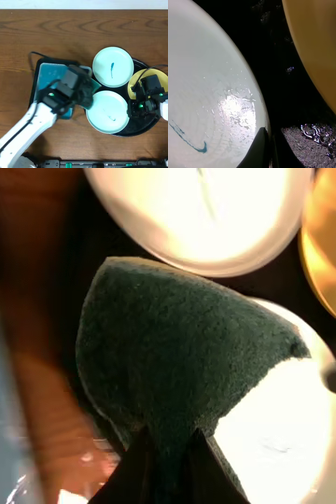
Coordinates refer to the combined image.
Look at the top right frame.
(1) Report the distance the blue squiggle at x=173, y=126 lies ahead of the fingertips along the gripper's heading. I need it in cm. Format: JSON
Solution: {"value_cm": 2.5}
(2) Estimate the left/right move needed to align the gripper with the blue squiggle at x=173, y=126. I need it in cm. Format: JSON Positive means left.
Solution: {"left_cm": 7.5}
